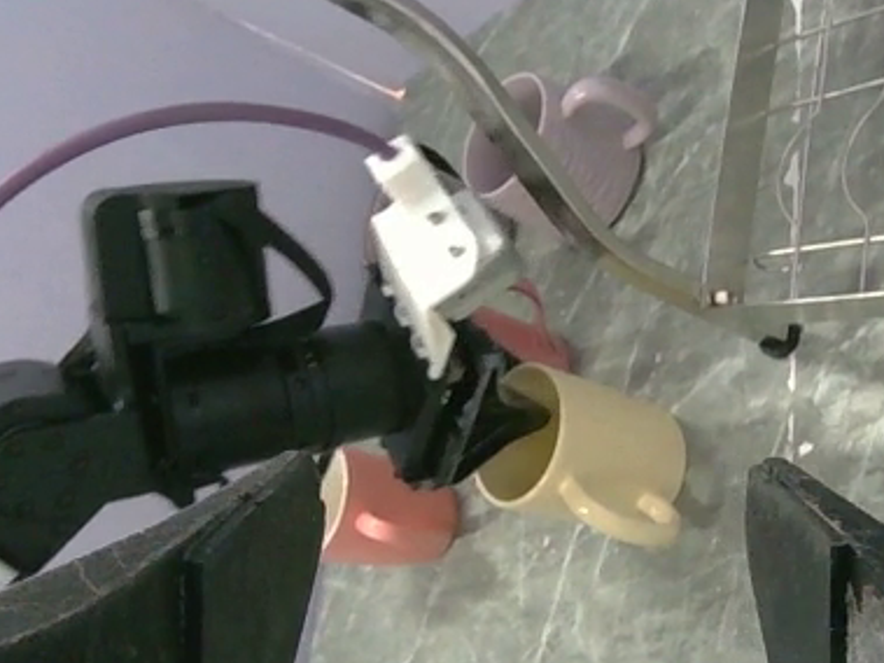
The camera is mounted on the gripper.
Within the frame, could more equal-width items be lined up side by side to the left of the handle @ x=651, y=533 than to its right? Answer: Yes.
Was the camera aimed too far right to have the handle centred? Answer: No.
